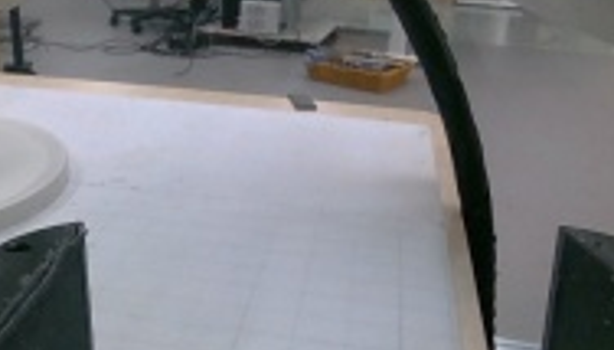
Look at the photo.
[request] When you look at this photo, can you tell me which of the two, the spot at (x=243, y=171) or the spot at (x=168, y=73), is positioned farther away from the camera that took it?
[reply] the spot at (x=168, y=73)
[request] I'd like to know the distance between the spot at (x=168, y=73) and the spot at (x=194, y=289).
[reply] 286.4 centimeters
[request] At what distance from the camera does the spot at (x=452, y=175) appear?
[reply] 51.3 centimeters
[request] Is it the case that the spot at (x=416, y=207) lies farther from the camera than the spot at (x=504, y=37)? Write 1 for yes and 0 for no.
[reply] 0
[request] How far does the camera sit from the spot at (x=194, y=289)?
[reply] 34.3 centimeters
